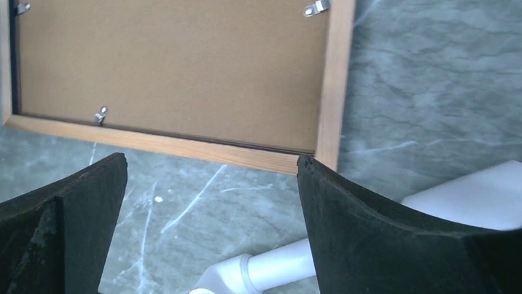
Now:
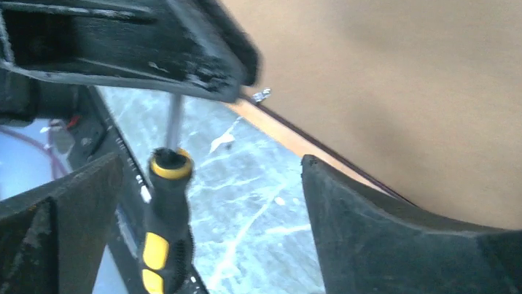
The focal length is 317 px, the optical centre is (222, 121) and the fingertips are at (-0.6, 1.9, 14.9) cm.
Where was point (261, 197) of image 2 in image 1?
[143, 204]
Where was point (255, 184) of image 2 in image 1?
[134, 196]
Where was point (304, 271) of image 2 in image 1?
[203, 247]
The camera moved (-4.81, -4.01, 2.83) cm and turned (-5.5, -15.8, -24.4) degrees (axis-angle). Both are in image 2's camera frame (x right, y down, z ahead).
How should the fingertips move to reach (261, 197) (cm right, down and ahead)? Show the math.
Same point in image 1: (143, 204)
Lens distortion: small
With the camera's turn undone = (143, 204) rotated by (5.5, 15.8, 24.4) degrees = (211, 150)
Disparity in x = 211 - 261 = -50 px
Pixels from centre = 211 - 222 = -11 px
Depth = (focal length * move right - pixels from centre * move ahead) / disparity = (317 * (-4.81) - (-11) * 2.83) / (-50) = (-1524.77 - (-31.13)) / (-50) = -1493.64 / (-50) = 29.9 cm
Right of the camera = (x - centre x) * depth / focal length = (261 - 222) * 29.9 / 317 = 3.7 cm
Down from the camera = (y - centre y) * depth / focal length = (197 - 121) * 29.9 / 317 = 7.2 cm
Offset = (right, down, depth) - fingertips = (3.7, 7.2, 29.9) - (-0.6, 1.9, 14.9) = (4.3, 5.3, 15.0) cm
Between the fingers? no
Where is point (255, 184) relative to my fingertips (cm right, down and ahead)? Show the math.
Same point in image 1: (134, 196)
Lens distortion: small
With the camera's turn undone = (134, 196) rotated by (5.5, 15.8, 24.4) degrees = (206, 140)
Disparity in x = 206 - 255 = -49 px
Pixels from centre = 206 - 222 = -16 px
Depth = (focal length * move right - pixels from centre * move ahead) / disparity = (317 * (-4.81) - (-16) * 2.83) / (-49) = (-1524.77 - (-45.28)) / (-49) = -1479.49 / (-49) = 30.2 cm
Right of the camera = (x - centre x) * depth / focal length = (255 - 222) * 30.2 / 317 = 3.1 cm
Down from the camera = (y - centre y) * depth / focal length = (184 - 121) * 30.2 / 317 = 6.0 cm
Offset = (right, down, depth) - fingertips = (3.1, 6.0, 30.2) - (-0.6, 1.9, 14.9) = (3.7, 4.1, 15.3) cm
Between the fingers? no
